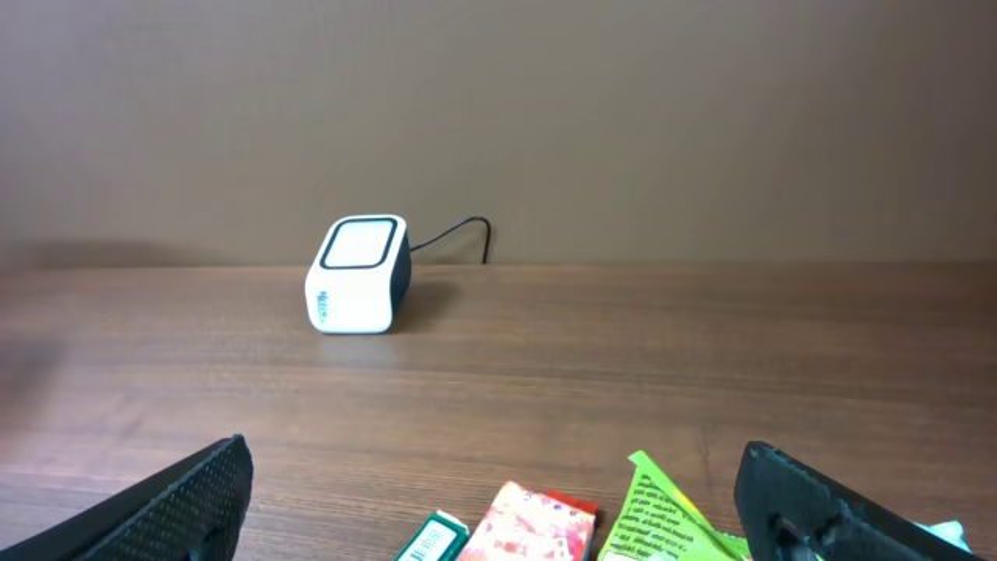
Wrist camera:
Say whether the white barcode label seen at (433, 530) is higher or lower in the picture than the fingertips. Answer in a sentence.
The white barcode label seen at (433, 530) is lower in the picture.
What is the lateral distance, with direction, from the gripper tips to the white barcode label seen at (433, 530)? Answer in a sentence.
Measured left/right from the fingertips, the white barcode label seen at (433, 530) sits 32 millimeters to the left.
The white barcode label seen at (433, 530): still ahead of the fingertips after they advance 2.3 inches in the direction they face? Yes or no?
yes
